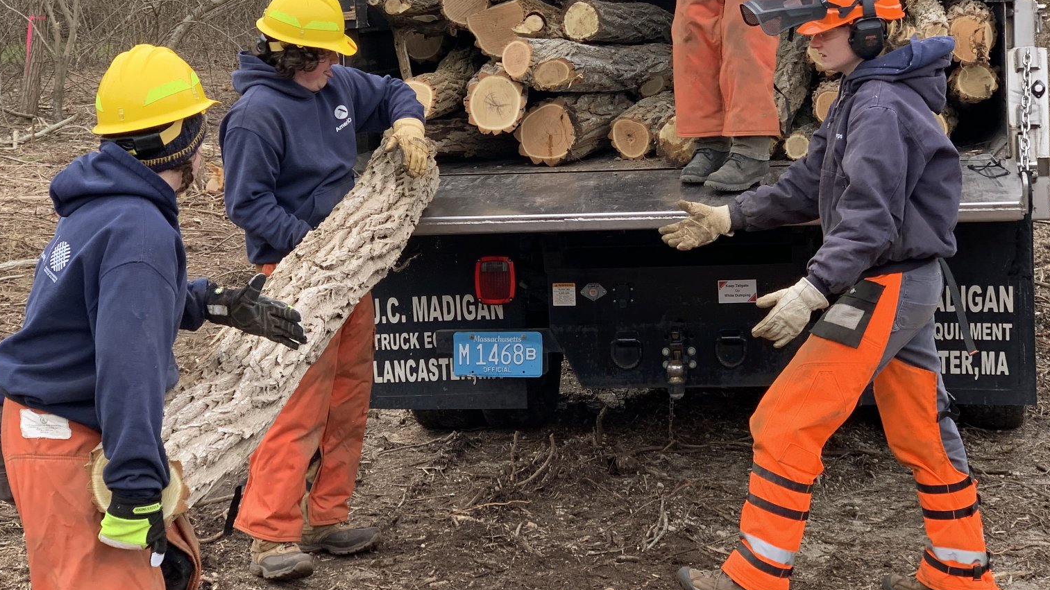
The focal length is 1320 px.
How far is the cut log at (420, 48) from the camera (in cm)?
561.7
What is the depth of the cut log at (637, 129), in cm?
536.3
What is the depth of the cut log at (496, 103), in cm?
524.2
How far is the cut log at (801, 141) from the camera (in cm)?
507.8
